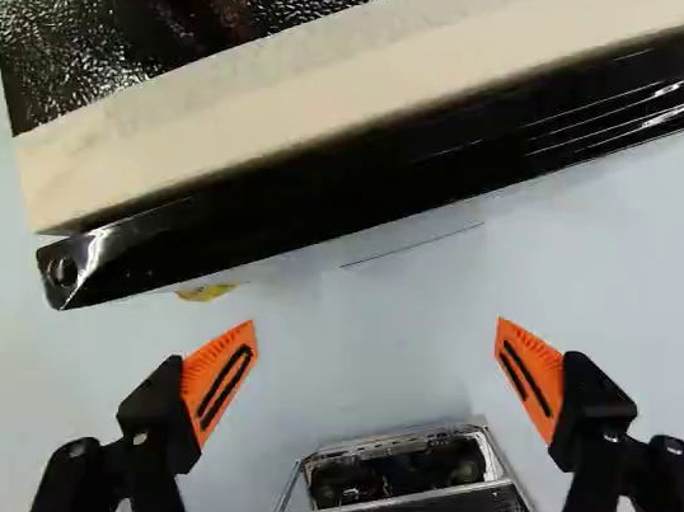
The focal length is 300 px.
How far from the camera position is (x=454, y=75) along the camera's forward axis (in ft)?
0.431

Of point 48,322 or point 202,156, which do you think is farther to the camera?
point 48,322

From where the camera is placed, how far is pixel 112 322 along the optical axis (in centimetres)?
108.6

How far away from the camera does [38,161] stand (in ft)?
0.535

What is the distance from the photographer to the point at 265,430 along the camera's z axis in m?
0.987

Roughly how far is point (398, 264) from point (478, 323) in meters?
0.304

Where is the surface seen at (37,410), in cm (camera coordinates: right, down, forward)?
(-105.6, 54.1, 112.6)

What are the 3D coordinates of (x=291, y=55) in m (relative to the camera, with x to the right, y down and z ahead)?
(-0.022, -0.091, 0.143)

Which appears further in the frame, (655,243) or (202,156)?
(655,243)

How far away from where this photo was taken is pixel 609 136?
0.422 ft

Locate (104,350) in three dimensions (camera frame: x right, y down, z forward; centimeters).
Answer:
(-78.9, 31.6, 108.9)

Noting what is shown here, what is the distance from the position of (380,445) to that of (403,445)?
6.7cm

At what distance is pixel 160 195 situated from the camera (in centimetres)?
15.5

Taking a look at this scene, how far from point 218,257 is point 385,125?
10.1 cm

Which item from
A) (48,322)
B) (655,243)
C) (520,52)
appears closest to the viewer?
(520,52)

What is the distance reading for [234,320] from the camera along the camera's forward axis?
1016mm

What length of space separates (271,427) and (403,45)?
1.093 m

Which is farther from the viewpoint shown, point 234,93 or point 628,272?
point 628,272

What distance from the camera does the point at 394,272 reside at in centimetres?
93.7

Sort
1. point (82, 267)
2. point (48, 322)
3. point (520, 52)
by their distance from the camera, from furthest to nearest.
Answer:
point (48, 322) > point (82, 267) > point (520, 52)

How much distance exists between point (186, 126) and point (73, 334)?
1315mm

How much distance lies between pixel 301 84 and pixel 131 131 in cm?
8.4

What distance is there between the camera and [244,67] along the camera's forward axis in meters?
0.147
